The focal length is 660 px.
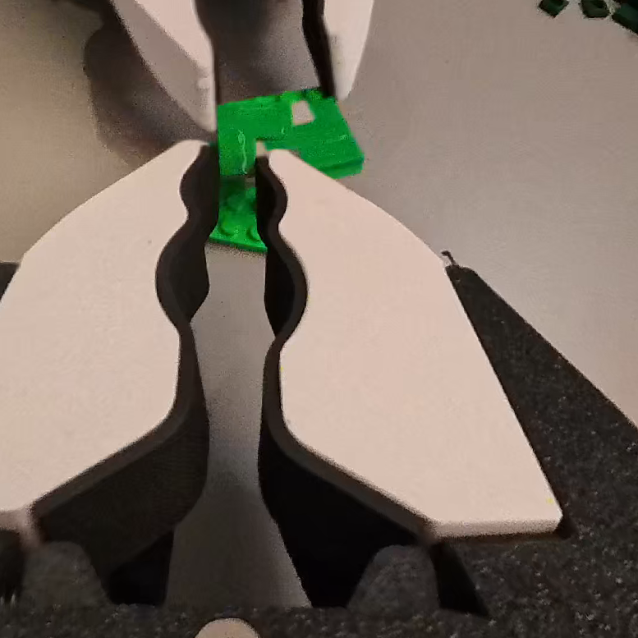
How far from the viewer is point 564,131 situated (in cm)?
22.2

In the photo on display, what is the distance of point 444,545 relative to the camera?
6.8 cm

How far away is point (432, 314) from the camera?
0.091 meters

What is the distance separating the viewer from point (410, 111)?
0.213 metres

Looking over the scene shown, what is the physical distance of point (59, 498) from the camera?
65 mm

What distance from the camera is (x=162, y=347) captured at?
0.081 m

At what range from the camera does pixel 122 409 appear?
7.4 cm
